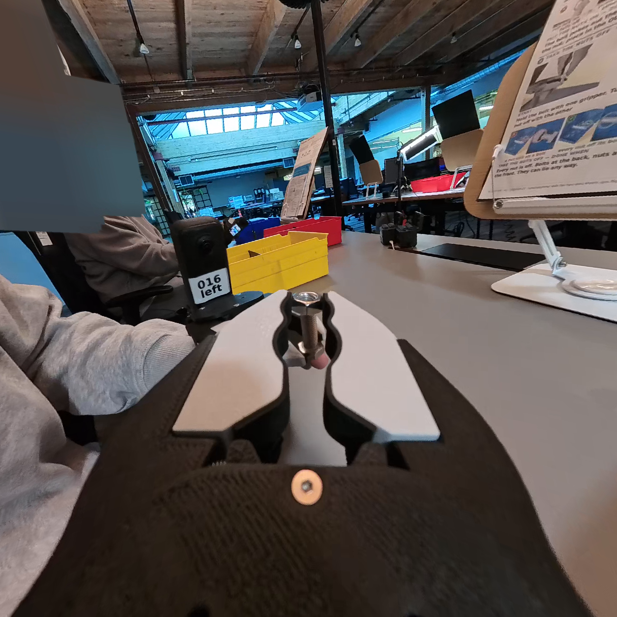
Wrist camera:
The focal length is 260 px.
measured depth of the bolt at column 306, row 328 ... 160mm
the point at column 521, row 288 depth from viewpoint ... 417mm
far object the steel nut at column 305, row 298 vs the point at column 70, row 284 ... the point at column 70, row 284
the point at column 272, row 395 compared to the point at column 552, row 84, nearer ... the point at column 272, row 395
depth at the point at column 127, row 69 ... 4399mm
real distance the steel nut at column 305, row 298 to the bolt at column 306, row 328 ... 27mm
